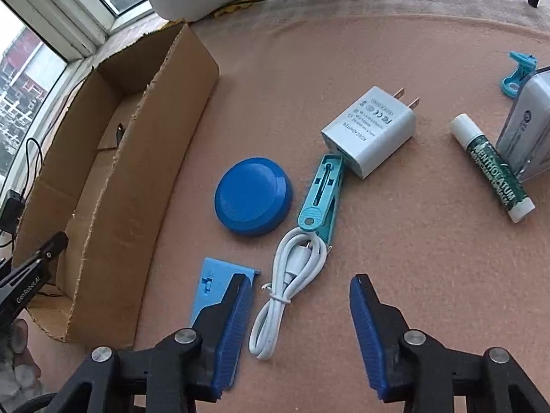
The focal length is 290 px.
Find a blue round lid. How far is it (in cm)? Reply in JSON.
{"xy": [254, 192], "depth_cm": 17.4}
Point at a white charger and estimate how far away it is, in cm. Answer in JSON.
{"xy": [369, 131], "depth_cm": 15.5}
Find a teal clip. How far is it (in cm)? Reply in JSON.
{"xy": [317, 216], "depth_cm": 14.3}
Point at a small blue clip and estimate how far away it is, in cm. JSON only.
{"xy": [526, 63], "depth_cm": 13.1}
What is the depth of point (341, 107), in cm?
19.5
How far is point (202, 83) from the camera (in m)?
0.224
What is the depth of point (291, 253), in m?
0.153
